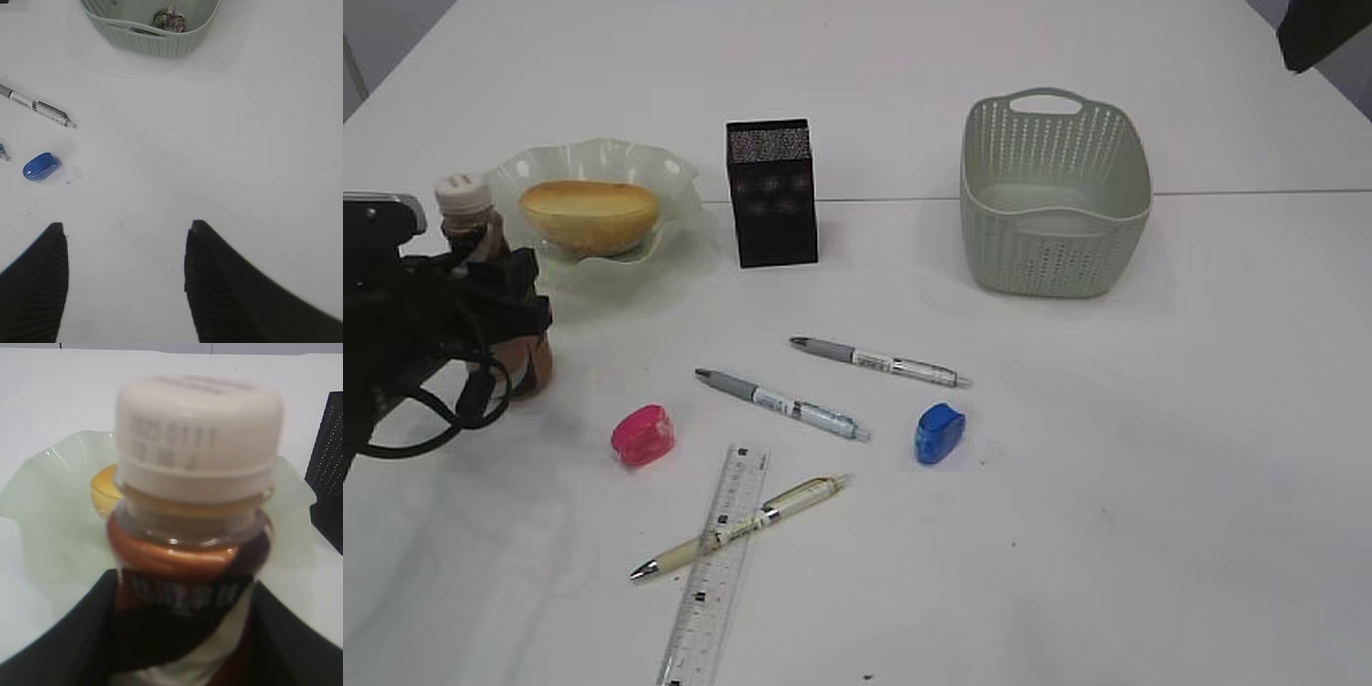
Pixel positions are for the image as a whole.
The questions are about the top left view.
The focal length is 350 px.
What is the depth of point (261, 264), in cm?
39.8
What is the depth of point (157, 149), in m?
0.43
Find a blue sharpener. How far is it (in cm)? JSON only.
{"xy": [41, 164], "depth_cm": 41.1}
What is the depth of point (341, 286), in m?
0.39
